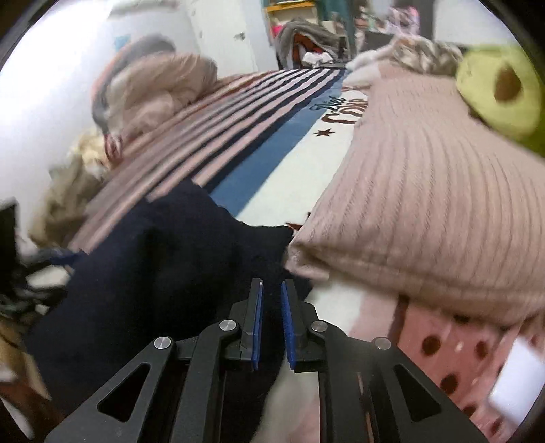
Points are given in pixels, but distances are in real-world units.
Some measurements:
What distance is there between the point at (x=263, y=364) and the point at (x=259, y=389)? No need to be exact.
20 mm

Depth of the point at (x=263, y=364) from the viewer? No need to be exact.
125 mm

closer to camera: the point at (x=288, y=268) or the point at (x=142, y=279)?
the point at (x=142, y=279)

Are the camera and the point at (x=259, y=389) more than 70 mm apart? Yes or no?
yes

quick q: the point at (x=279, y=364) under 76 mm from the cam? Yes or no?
no

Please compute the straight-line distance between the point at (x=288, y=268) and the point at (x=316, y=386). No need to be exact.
96 mm

